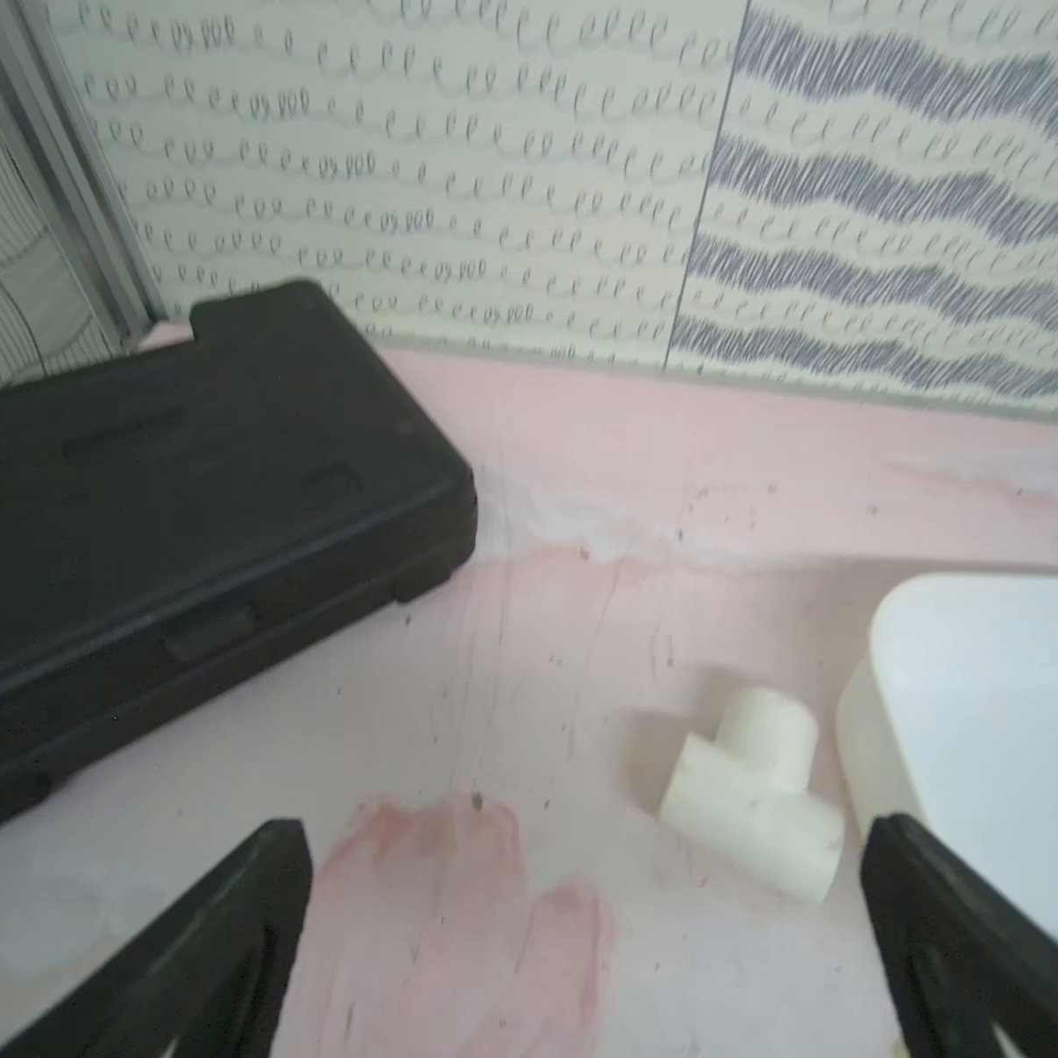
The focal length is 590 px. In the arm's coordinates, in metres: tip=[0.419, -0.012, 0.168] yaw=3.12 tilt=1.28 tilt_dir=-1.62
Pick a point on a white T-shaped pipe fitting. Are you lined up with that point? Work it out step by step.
White T-shaped pipe fitting: pixel (750, 796)
Spot straight below the gripper: (551, 1020)
Gap right in the picture ≈ 0.069 m
Gap up in the picture ≈ 0.056 m
Picture right, in the arm's axes = (cos(yaw), sin(yaw)) = (cos(3.12), sin(3.12)) = (-1.000, 0.022)
Picture up, in the arm's axes = (-sin(yaw), cos(yaw)) = (-0.022, -1.000)
Move = gap right × picture right + gap up × picture up = 0.069 × (-1.000, 0.022) + 0.056 × (-0.022, -1.000) = (-0.070, -0.054) m
Goal = tip + move = (0.419, -0.012) + (-0.070, -0.054) = (0.349, -0.066) m
Distance to move = √((-0.070)² + (-0.054)²) = 0.088 m
Lined up (within 0.02 m)? 0.088 ≥ 0.02, so no
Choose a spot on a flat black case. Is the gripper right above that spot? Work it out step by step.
Flat black case: pixel (71, 567)
Spot straight below the gripper: (551, 1020)
Gap right in the picture ≈ -0.189 m
Gap up in the picture ≈ 0.117 m
Picture right, in the arm's axes = (cos(yaw), sin(yaw)) = (cos(3.12), sin(3.12)) = (-1.000, 0.022)
Picture up, in the arm's axes = (-sin(yaw), cos(yaw)) = (-0.022, -1.000)
Move = gap right × picture right + gap up × picture up = -0.189 × (-1.000, 0.022) + 0.117 × (-0.022, -1.000) = (0.186, -0.121) m
Goal = tip + move = (0.419, -0.012) + (0.186, -0.121) = (0.605, -0.133) m
Distance to move = √(0.186² + (-0.121)²) = 0.222 m
Lined up (within 0.02 m)? 0.222 ≥ 0.02, so no
